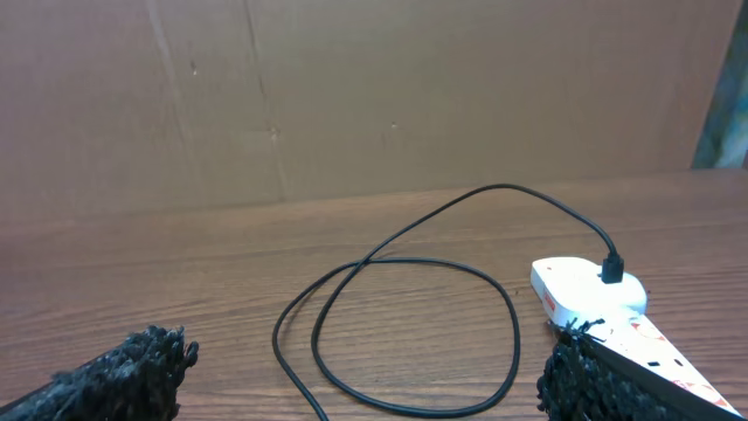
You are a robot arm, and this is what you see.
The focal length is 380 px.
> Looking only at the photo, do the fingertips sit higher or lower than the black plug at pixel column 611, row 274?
The fingertips are lower in the photo.
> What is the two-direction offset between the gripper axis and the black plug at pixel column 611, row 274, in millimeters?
It's 186 mm right and 96 mm down in the gripper's frame.
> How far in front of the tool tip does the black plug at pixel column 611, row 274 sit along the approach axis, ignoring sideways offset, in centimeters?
Looks like 17.4 cm.
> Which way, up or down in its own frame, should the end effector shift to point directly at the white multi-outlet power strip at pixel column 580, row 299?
Move the gripper down.
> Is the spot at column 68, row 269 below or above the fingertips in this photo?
The spot at column 68, row 269 appears above the fingertips in the photo.
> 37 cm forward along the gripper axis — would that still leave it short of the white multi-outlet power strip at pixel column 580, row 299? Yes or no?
No
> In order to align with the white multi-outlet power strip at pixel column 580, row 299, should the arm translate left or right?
Should be right.
